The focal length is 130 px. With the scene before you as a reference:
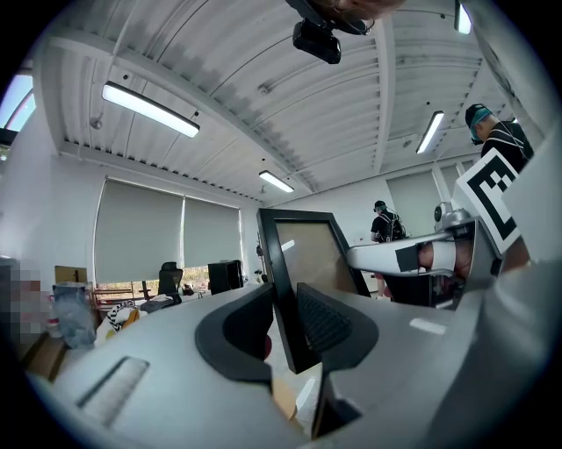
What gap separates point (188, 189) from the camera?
8.249 feet

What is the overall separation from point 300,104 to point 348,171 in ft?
7.117

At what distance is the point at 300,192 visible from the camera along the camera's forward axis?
382.4 centimetres

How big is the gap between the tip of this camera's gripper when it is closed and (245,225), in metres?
3.803

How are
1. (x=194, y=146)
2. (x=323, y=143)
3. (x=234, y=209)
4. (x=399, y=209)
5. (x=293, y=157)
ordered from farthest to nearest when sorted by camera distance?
1. (x=234, y=209)
2. (x=399, y=209)
3. (x=293, y=157)
4. (x=323, y=143)
5. (x=194, y=146)

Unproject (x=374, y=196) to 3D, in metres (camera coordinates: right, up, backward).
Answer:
(2.391, 0.641, -2.975)

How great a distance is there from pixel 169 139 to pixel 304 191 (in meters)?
3.312

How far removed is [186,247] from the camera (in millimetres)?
2405

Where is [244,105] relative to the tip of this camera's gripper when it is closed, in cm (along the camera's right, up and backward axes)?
(-44.0, 140.3, -109.8)

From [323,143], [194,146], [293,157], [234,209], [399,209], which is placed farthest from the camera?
[234,209]

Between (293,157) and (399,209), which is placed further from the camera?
(399,209)

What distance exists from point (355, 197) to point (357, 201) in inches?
4.65

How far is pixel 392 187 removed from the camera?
2755 millimetres

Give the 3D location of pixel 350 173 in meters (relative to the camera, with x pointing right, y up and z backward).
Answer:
(1.757, 1.239, -3.035)

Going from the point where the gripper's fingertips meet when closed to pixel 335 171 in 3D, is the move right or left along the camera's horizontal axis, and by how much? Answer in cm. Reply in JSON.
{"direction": "right", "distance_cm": 126.0}

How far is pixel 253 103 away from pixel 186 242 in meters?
2.751

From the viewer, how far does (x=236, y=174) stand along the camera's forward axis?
2603 mm

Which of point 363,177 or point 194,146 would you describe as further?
point 363,177

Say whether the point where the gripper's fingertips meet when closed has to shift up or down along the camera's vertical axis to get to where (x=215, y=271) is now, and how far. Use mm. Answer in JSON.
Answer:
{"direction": "down", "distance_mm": 713}

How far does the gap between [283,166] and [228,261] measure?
1.871 m

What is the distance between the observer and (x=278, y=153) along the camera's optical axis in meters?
2.159

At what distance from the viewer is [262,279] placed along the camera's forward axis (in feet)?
7.862

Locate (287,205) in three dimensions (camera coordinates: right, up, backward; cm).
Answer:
(18.4, 51.4, -419.6)

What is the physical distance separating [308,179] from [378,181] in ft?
6.140

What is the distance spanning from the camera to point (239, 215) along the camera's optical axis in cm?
383.5

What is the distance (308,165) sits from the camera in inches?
102.22

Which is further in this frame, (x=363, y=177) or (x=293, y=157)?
(x=363, y=177)
